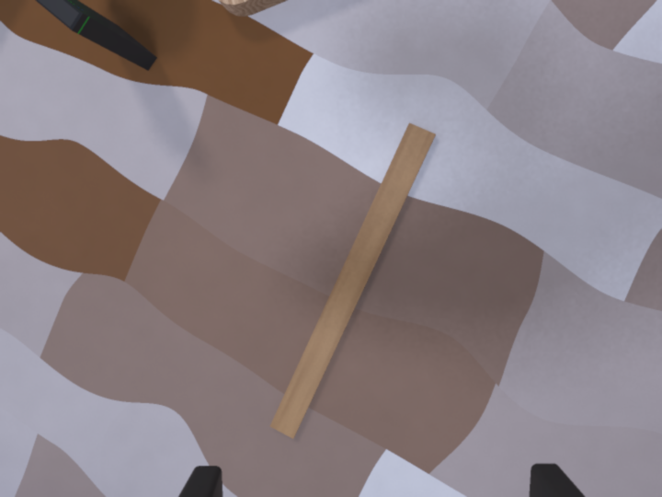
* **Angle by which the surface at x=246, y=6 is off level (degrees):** 90 deg
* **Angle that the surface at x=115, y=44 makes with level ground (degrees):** 90 deg
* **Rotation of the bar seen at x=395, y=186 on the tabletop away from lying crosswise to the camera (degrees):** 65 deg
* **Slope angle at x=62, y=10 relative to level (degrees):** 0 deg
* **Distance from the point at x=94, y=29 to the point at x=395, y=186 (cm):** 14.1 cm
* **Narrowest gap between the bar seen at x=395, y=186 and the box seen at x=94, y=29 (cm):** 12.7 cm
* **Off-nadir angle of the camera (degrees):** 11 deg
